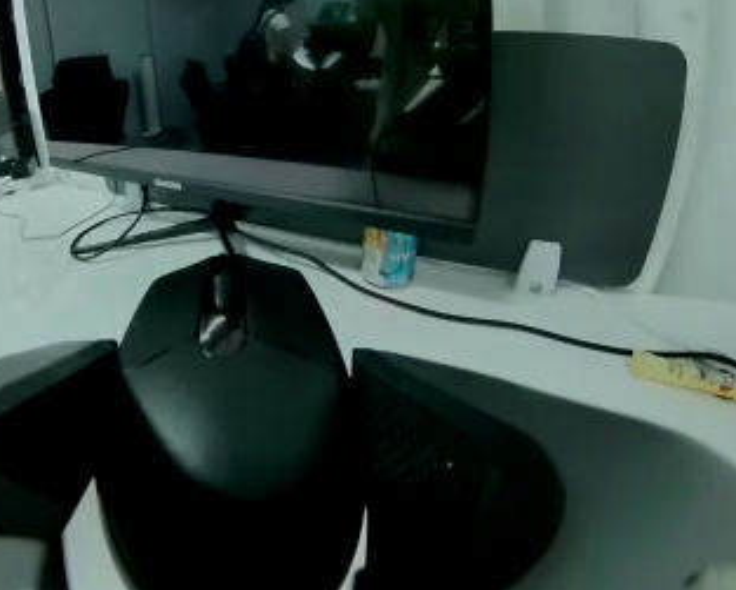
The distance from the camera to the mouse at (229, 461) is 3 inches.
The actual distance between the spot at (90, 191) and the spot at (130, 384) is close to 28 inches.
Comparing the spot at (90, 191) with the spot at (59, 353), the object at greater depth is the spot at (90, 191).
The camera sees the spot at (438, 43) at a depth of 8 inches.
